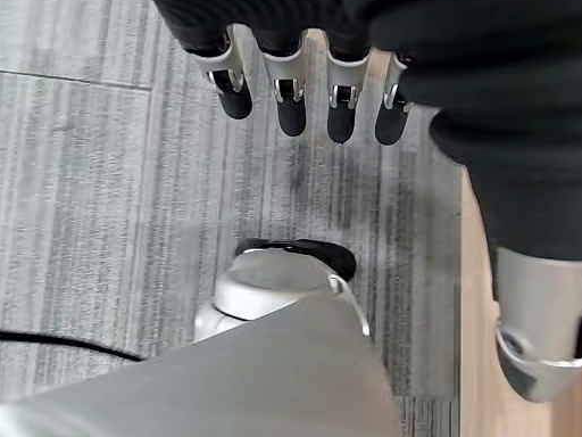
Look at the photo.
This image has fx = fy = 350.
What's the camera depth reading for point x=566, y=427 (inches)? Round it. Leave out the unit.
20
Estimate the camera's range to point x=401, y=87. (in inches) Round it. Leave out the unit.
3
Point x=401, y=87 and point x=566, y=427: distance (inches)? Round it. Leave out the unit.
27
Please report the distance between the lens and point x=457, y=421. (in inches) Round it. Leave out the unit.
22
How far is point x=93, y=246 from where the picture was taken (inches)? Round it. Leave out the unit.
22
